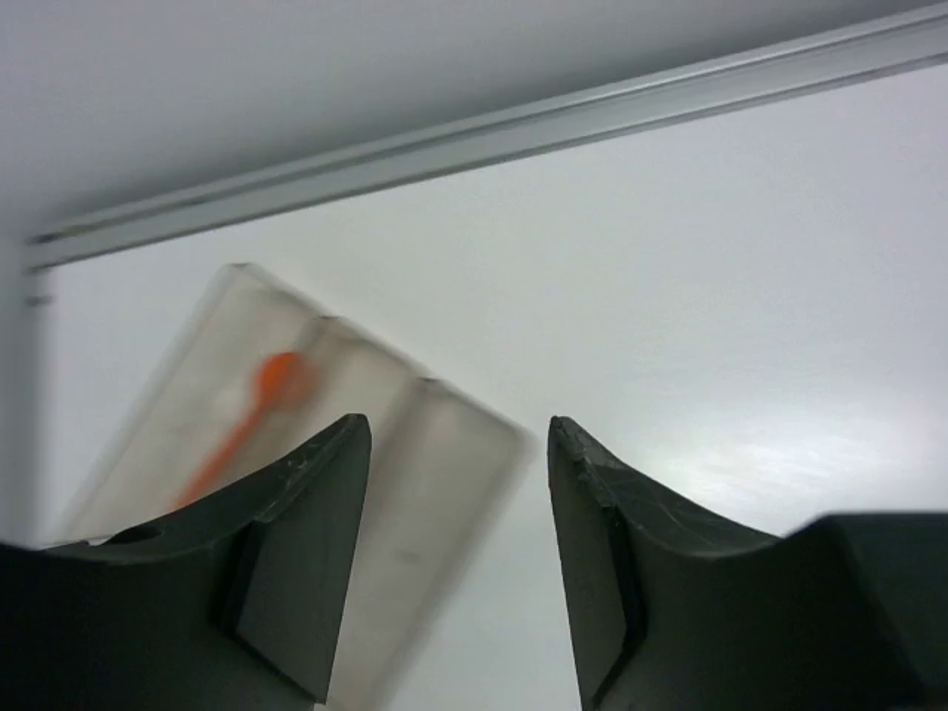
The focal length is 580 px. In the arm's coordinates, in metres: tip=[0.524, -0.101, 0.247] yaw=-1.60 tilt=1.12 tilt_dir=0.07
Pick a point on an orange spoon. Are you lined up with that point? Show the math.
Orange spoon: at (285, 384)
Going straight down, the gripper lands at: (546, 467)
Gap right in the image ≈ -0.191 m
Gap up in the image ≈ 0.062 m
Image right, in the arm's axes = (cos(yaw), sin(yaw)) = (cos(-1.60), sin(-1.60)) = (-0.029, -1.000)
Image up, in the arm's axes = (-sin(yaw), cos(yaw)) = (1.000, -0.029)
Move = gap right × image right + gap up × image up = -0.191 × (-0.029, -1.000) + 0.062 × (1.000, -0.029) = (0.068, 0.189) m
Goal = tip + move = (0.524, -0.101) + (0.068, 0.189) = (0.592, 0.088) m
Length of the move = √(0.068² + 0.189²) = 0.201 m
Lined up (within 0.02 m)? 0.201 ≥ 0.02, so no
